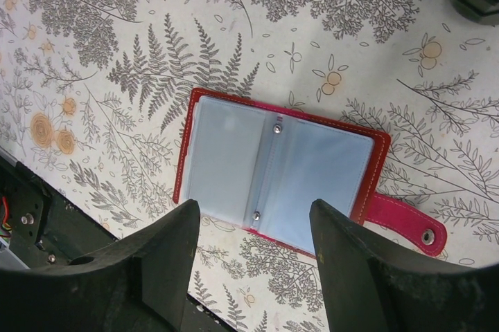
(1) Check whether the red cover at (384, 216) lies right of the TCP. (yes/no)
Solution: Yes.
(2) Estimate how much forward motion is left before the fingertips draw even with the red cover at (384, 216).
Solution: 26 millimeters.
